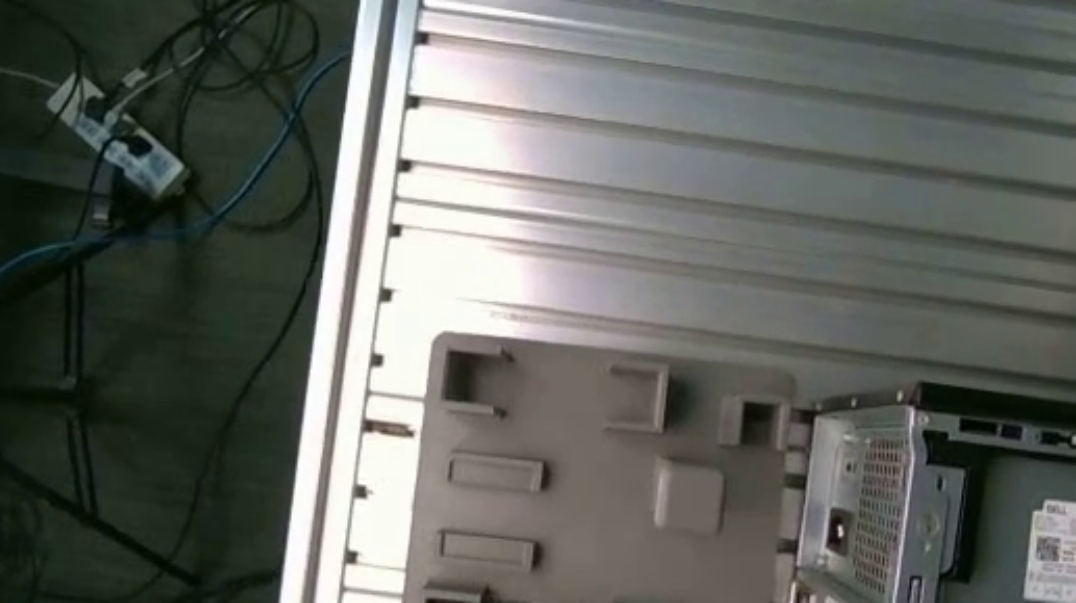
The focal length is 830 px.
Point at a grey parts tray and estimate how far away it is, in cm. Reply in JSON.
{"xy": [600, 514], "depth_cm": 49.2}
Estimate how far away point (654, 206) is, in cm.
50.5
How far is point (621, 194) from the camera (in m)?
0.506
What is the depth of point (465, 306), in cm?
50.2
